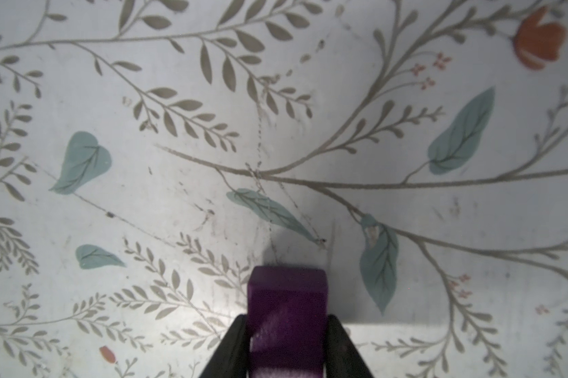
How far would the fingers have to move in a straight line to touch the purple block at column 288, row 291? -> Something like 0.9 inches.
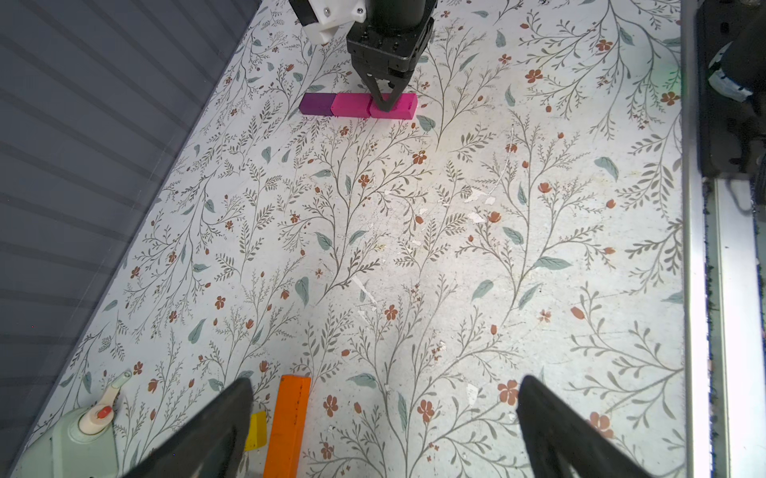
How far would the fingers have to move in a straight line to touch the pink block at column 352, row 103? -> Something like 14.4 inches.
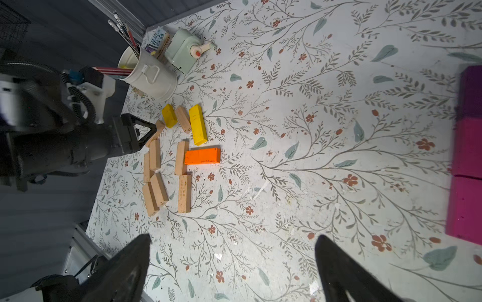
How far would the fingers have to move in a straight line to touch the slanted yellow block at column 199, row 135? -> Something like 12.0 inches.
